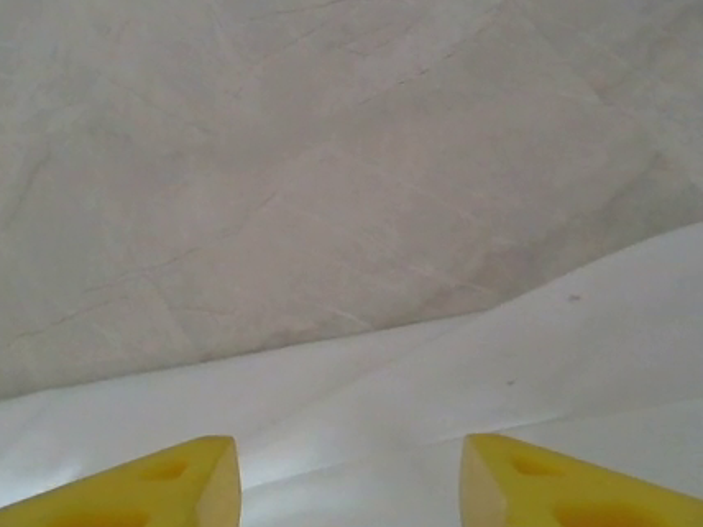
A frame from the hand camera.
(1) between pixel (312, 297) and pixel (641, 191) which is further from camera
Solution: Pixel (312, 297).
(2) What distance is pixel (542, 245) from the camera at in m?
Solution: 0.176 m.
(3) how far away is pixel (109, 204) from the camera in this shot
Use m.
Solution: 0.235 m.
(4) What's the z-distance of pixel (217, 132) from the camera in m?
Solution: 0.215 m.
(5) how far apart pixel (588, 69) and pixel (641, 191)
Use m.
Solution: 0.035 m.
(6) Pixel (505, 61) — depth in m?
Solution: 0.177 m.
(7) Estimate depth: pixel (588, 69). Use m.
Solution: 0.169 m.
